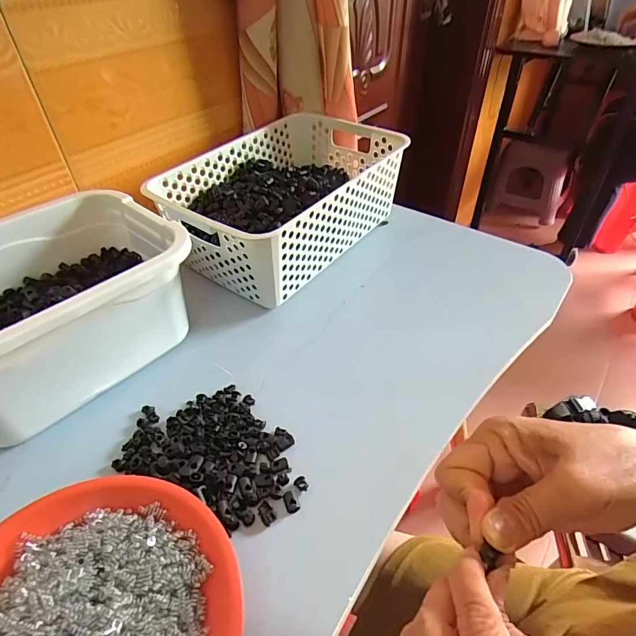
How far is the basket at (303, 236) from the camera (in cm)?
56.5
